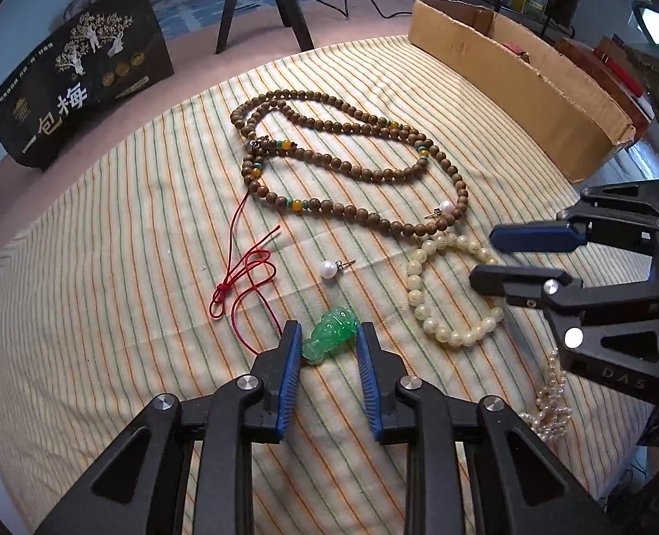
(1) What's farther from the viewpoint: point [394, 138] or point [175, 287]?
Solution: Point [394, 138].
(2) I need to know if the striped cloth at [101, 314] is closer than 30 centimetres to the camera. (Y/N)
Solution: Y.
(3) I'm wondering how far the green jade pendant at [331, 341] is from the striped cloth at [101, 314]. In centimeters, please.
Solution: About 13.9 centimetres.
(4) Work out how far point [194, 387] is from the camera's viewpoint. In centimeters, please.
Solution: About 11.4 centimetres.
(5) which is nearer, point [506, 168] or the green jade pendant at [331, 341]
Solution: The green jade pendant at [331, 341].
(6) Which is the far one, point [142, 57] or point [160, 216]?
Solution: Point [142, 57].
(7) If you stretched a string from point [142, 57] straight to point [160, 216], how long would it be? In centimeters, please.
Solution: About 22.8 centimetres.
